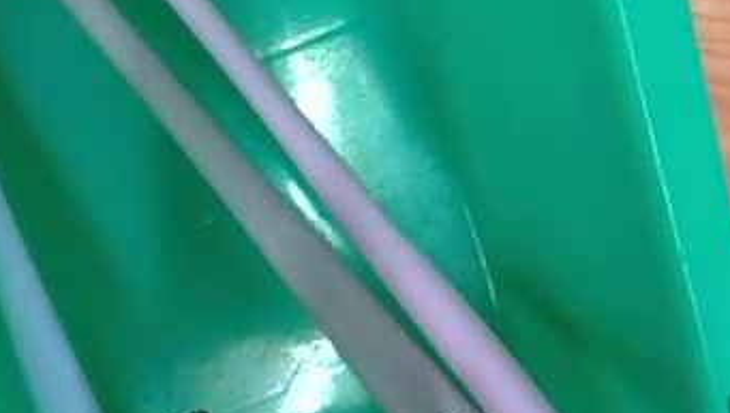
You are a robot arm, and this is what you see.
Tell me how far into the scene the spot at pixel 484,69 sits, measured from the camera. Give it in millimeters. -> 147 mm.
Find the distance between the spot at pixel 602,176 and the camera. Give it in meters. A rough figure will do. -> About 0.12 m from the camera.
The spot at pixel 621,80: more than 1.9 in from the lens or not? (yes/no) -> Yes
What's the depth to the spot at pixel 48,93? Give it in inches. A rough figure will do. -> Maybe 6 in.
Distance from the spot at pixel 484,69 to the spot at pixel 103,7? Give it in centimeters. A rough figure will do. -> I get 6 cm.
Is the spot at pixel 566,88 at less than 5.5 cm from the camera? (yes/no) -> No
